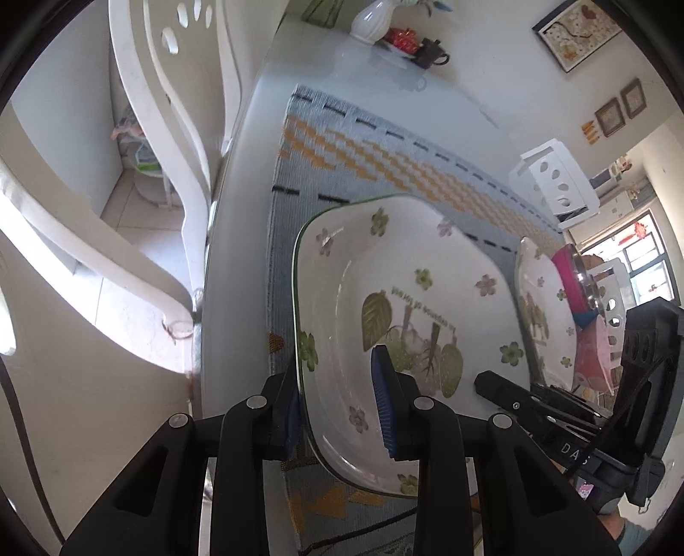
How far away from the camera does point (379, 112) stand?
27.8 centimetres

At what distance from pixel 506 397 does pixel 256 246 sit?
0.187m

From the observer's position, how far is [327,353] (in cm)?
11.7

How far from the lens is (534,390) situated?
0.503 feet

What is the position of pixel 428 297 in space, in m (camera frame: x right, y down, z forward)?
(0.062, 0.008, 0.174)

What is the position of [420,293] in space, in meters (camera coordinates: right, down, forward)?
(0.055, 0.005, 0.172)

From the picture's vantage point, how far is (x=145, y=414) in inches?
7.18

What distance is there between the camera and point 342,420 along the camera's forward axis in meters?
0.104

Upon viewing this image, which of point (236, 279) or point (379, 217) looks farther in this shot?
point (379, 217)

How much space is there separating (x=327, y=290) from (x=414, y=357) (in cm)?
7.3

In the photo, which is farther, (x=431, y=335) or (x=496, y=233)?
(x=496, y=233)

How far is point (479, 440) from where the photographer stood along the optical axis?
6.1 centimetres

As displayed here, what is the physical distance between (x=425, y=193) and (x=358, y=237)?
0.444ft

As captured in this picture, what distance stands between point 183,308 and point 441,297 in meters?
0.292

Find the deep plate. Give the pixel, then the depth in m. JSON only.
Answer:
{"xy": [410, 325], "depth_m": 0.161}

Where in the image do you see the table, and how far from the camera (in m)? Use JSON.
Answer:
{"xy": [384, 81], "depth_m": 0.349}

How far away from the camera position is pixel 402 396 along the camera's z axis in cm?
8.2

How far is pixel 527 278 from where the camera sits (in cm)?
26.9

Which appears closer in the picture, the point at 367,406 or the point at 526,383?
the point at 367,406
